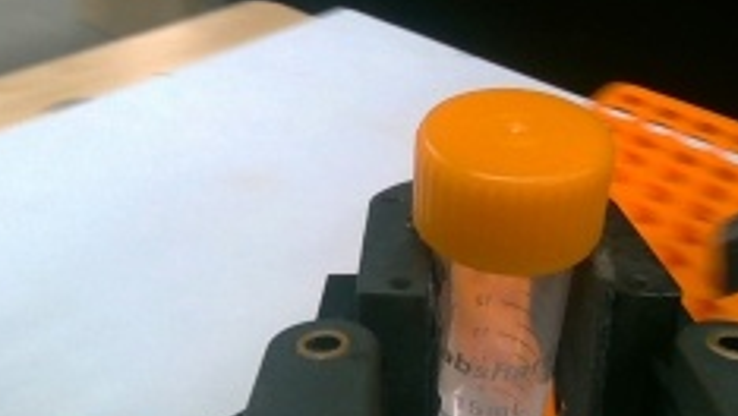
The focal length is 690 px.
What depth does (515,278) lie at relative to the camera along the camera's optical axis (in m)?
0.09

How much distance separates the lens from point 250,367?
0.28 m

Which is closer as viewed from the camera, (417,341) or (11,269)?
(417,341)

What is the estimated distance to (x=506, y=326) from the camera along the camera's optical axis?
0.301ft

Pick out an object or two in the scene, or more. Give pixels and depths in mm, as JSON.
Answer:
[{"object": "orange-capped tube", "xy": [503, 310], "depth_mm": 91}]

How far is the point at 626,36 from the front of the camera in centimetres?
107.0

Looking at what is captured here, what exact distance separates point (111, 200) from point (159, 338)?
105 millimetres

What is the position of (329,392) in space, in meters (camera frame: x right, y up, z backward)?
(-0.004, -0.018, -0.067)

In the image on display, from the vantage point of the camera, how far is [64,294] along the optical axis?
0.990ft

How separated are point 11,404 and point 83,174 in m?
0.15

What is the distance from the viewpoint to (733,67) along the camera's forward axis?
38.34 inches

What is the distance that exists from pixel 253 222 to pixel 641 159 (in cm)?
20.0

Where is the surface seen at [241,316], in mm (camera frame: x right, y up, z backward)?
(-55, -47, -299)

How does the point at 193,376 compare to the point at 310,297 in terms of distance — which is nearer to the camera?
the point at 193,376

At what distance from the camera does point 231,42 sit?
57.9 cm

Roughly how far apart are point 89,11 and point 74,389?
215.5cm

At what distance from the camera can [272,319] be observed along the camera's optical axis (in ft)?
0.98

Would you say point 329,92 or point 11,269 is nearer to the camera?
point 11,269
